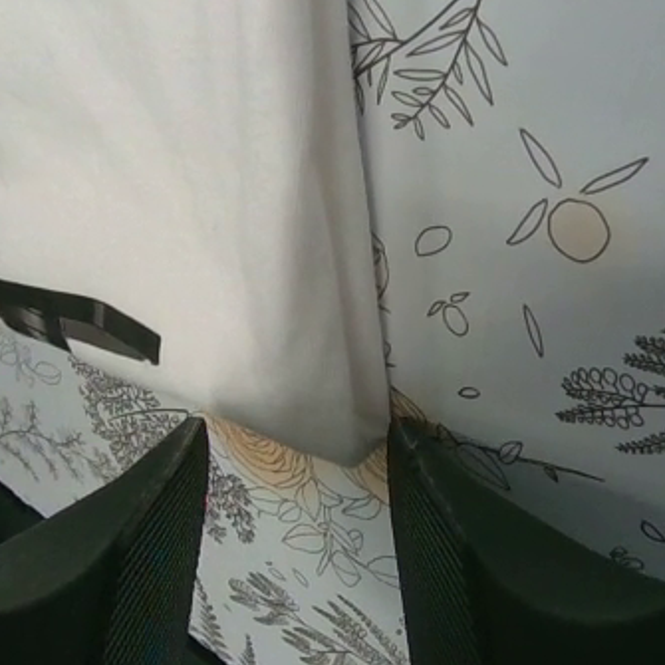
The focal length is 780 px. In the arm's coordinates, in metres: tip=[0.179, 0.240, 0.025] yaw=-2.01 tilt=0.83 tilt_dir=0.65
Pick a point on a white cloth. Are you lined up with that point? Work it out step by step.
White cloth: pixel (80, 50)
Spot straight below the gripper: (297, 436)
Gap right in the picture ≈ -0.059 m
Gap up in the picture ≈ 0.064 m
Picture right, in the arm's axes = (cos(yaw), sin(yaw)) = (cos(-2.01), sin(-2.01)) = (-0.425, -0.905)
Picture up, in the arm's axes = (-sin(yaw), cos(yaw)) = (0.905, -0.425)
Move = gap right × picture right + gap up × picture up = -0.059 × (-0.425, -0.905) + 0.064 × (0.905, -0.425) = (0.083, 0.026) m
New position = tip + move = (0.179, 0.240) + (0.083, 0.026) = (0.262, 0.266) m
Length of the move = √(0.083² + 0.026²) = 0.087 m
Lined up (within 0.02 m)? 0.087 ≥ 0.02, so no
